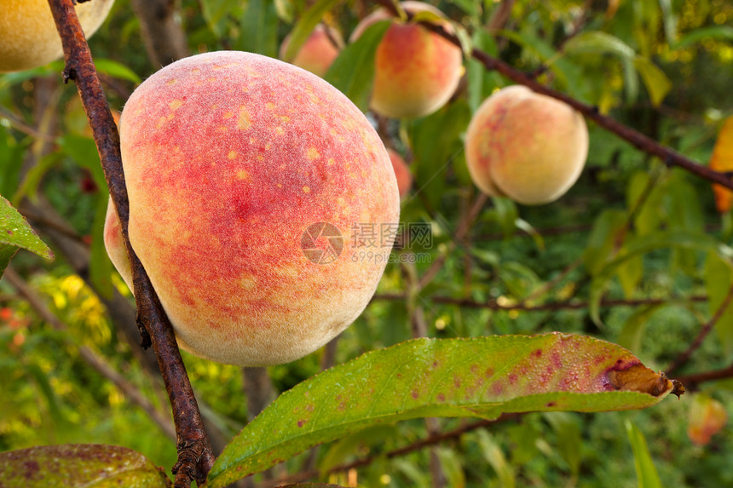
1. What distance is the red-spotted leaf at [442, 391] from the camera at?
16.7 cm
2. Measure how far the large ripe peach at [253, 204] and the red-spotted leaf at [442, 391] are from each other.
5.9 cm
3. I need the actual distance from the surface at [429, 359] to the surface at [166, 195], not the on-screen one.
7.0 cm
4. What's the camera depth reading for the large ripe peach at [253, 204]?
17.2 cm
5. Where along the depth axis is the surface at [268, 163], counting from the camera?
17.4 cm
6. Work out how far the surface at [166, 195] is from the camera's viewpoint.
17.3 cm
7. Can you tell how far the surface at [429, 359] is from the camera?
17.2 cm
